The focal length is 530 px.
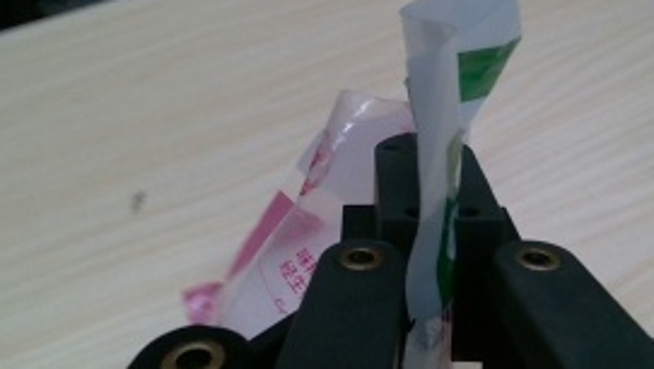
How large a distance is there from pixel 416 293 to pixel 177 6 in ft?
1.311

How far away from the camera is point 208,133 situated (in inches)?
13.08

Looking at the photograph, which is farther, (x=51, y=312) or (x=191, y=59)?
(x=191, y=59)

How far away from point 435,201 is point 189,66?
32.9cm

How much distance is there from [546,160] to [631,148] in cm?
4.9

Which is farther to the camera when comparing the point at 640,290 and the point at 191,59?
the point at 191,59

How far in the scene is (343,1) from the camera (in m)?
0.396

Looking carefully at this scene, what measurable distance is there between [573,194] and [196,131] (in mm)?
225

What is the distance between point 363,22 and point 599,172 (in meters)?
0.196

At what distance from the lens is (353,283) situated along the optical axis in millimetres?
70

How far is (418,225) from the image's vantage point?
84mm

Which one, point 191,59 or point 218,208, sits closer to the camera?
point 218,208

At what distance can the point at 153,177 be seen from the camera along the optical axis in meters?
0.317

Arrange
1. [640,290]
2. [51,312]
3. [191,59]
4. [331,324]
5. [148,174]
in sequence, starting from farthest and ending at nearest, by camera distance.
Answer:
[191,59] > [148,174] > [51,312] > [640,290] > [331,324]

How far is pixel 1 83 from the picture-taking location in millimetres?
393

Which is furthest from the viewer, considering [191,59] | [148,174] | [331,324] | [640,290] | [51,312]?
[191,59]

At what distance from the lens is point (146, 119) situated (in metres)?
0.349

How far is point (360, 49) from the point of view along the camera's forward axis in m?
0.360

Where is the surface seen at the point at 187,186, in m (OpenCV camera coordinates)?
(-0.079, 0.001, 0.309)

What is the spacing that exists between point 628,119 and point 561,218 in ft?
0.279

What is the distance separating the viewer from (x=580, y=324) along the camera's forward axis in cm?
5.8

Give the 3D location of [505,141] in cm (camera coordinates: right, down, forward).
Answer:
(10.3, -2.5, 29.3)

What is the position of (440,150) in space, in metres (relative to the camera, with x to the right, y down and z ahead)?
(0.016, -0.005, 0.073)
